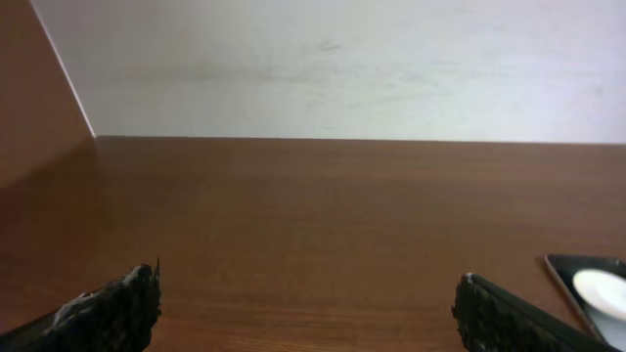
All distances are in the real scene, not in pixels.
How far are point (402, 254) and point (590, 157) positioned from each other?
0.426m

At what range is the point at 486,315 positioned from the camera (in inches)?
3.27

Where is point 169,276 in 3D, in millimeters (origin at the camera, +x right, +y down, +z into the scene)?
(-153, 106, 336)

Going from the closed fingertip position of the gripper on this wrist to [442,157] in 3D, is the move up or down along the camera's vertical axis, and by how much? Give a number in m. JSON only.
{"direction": "up", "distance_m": 0.066}

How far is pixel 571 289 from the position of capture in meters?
0.298

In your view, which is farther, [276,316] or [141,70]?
[141,70]

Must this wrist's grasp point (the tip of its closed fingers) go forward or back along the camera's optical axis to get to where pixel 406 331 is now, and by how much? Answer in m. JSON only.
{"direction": "forward", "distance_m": 0.177}

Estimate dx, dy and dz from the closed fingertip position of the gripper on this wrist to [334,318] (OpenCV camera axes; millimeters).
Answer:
(19, 94, 191)

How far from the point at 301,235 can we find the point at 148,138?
18.65 inches

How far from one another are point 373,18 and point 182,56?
1.147ft

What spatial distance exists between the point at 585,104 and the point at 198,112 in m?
0.711

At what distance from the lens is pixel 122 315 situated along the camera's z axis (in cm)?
7.7

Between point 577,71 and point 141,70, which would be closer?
point 577,71

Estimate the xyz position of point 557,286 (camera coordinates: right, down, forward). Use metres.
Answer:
(0.238, 0.107, 0.307)

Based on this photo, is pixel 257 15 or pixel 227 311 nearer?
pixel 227 311

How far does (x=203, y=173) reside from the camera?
53.0 centimetres

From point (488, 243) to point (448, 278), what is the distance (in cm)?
8.1

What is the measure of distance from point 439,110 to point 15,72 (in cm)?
74.7

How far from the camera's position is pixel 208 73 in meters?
0.595

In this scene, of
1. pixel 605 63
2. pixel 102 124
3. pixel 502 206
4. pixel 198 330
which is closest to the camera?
pixel 198 330

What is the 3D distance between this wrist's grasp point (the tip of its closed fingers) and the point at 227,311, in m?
0.235

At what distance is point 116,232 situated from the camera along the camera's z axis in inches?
15.86

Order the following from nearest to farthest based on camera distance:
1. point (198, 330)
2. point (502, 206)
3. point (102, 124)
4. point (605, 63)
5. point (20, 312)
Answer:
point (198, 330) → point (20, 312) → point (502, 206) → point (605, 63) → point (102, 124)

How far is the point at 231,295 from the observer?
312mm

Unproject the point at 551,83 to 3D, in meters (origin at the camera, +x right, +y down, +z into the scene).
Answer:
(0.405, -0.159, 0.536)

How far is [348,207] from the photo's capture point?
0.433 meters

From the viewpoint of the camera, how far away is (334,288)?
315mm
